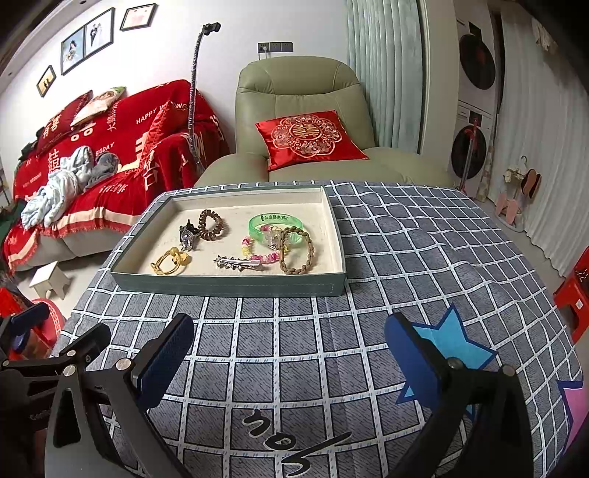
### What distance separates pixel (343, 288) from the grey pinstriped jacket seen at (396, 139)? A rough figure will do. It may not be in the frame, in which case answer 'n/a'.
n/a

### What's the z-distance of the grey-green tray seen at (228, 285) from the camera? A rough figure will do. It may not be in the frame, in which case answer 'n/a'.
About 23 cm.

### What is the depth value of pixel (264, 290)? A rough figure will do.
About 23 cm from the camera.

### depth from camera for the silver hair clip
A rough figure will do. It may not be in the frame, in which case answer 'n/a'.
I'd estimate 27 cm.

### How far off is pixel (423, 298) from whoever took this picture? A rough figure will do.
Maybe 22 cm.

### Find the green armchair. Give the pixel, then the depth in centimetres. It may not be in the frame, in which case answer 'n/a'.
(306, 121), 92 cm

